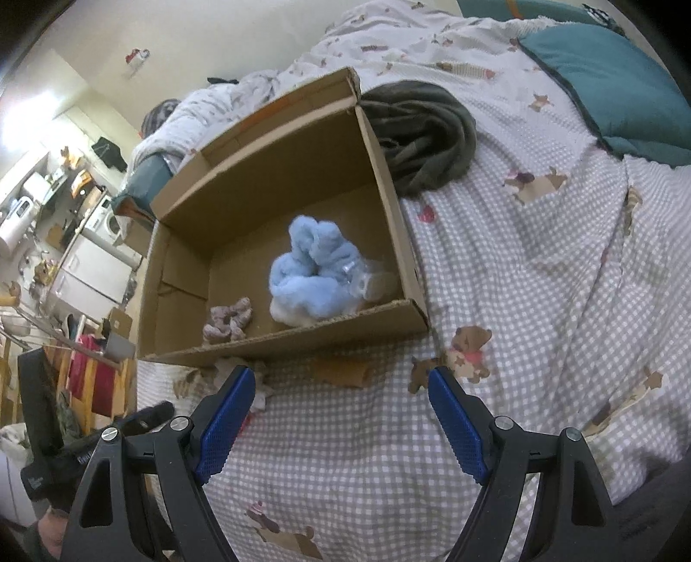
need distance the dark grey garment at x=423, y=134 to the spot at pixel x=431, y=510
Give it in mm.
Approximately 347 mm
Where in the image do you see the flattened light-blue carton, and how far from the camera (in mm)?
This photo doesn't show any flattened light-blue carton.
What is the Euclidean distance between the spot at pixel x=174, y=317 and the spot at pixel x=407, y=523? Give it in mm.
Approximately 319 mm
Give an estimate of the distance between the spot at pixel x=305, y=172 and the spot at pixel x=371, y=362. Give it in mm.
Approximately 199 mm
